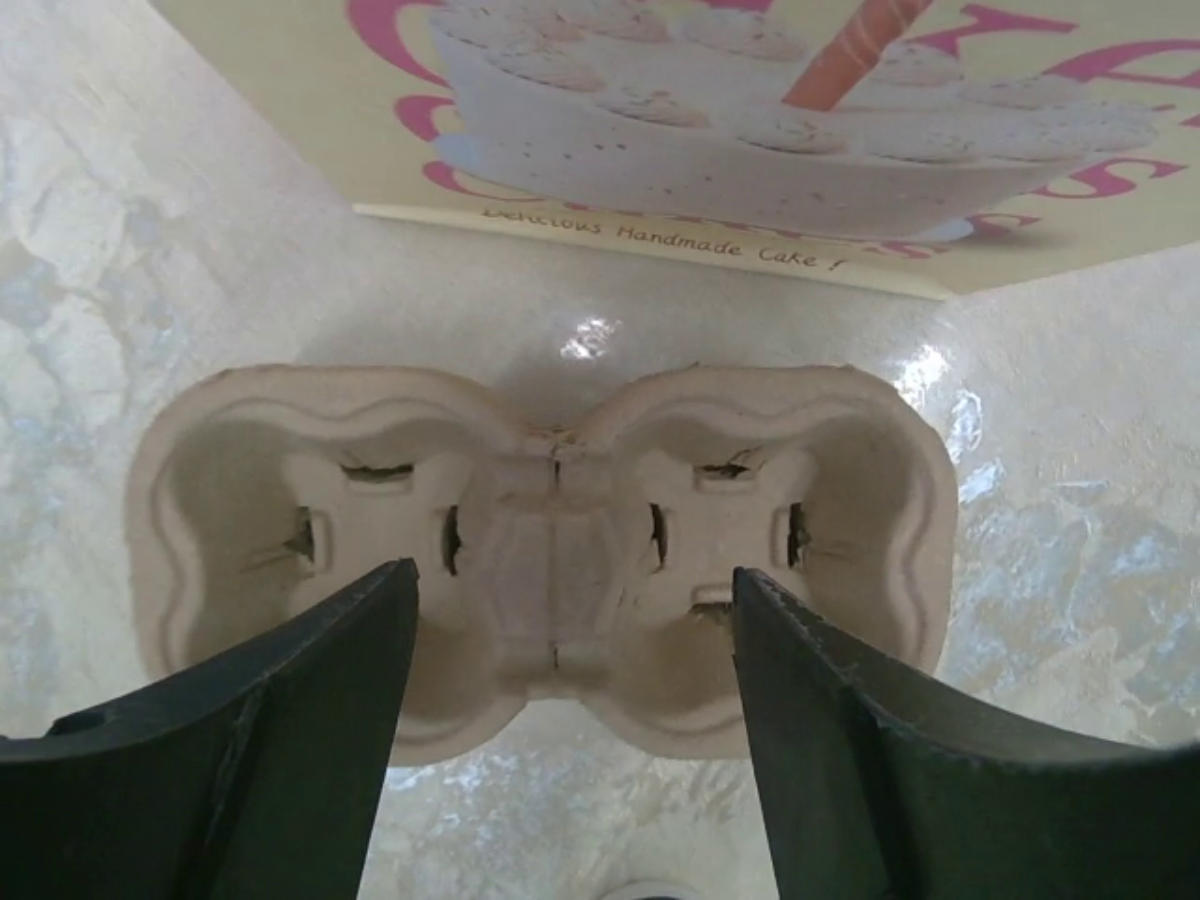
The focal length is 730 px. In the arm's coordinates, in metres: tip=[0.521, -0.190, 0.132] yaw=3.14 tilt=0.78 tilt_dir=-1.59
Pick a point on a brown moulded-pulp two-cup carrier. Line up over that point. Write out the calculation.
Brown moulded-pulp two-cup carrier: pixel (576, 552)
Going straight down, the gripper lands at: (575, 541)
Error right in the picture ≈ 0.000 m
Error up in the picture ≈ -0.003 m
Picture right, in the arm's axes = (cos(yaw), sin(yaw)) = (cos(3.14), sin(3.14)) = (-1.000, 0.002)
Picture up, in the arm's axes = (-sin(yaw), cos(yaw)) = (-0.002, -1.000)
Move = error right · picture right + error up · picture up = 0.000 · (-1.000, 0.002) + (-0.003) · (-0.002, -1.000) = (0.000, 0.003) m
New position = tip + move = (0.521, -0.190) + (0.000, 0.003) = (0.521, -0.187) m
Distance to move = √(0.000² + 0.003²) = 0.003 m
Already lined up (within 0.02 m)? 0.003 < 0.02, so yes
